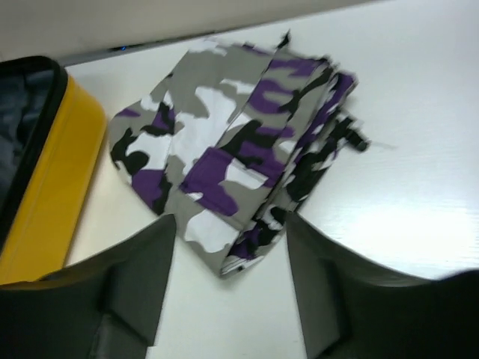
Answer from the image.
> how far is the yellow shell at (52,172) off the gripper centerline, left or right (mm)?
Left by 245 mm.
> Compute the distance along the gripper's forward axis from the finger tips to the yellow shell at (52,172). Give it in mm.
~181 mm.
